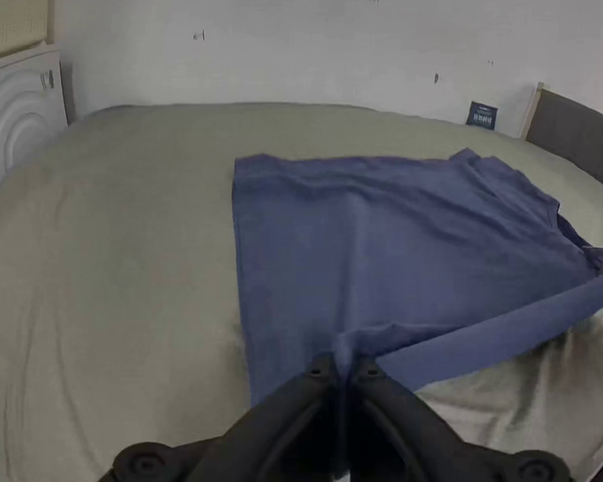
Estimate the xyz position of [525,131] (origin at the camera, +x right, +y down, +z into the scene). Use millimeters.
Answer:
(1126, -577, 1024)

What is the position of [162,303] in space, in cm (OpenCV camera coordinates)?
(-13.0, 5.6, 23.5)

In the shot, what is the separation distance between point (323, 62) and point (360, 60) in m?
0.146

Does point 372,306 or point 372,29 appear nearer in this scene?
point 372,306

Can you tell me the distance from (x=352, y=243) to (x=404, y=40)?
3.415ft

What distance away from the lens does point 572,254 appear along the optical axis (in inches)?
10.82

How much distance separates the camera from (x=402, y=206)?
352 mm

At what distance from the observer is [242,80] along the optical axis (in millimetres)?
941

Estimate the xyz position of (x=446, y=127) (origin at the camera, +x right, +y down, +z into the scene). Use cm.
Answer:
(53.7, -44.0, 89.4)

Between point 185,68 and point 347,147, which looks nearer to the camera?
point 347,147

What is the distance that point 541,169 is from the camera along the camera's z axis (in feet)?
2.165

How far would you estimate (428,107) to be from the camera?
1032mm

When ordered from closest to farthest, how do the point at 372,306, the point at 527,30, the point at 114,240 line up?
the point at 372,306 → the point at 114,240 → the point at 527,30

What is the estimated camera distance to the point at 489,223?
33.2 centimetres

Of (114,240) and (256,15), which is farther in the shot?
(256,15)

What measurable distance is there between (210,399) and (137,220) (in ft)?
0.826

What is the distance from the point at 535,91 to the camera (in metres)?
0.913

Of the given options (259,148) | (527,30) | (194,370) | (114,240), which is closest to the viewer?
(194,370)

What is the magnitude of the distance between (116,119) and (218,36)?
469mm

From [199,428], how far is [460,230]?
1.171 ft

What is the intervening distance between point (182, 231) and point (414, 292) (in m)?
0.266

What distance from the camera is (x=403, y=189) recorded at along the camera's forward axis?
0.386 m

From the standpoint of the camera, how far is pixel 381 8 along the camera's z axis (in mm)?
779
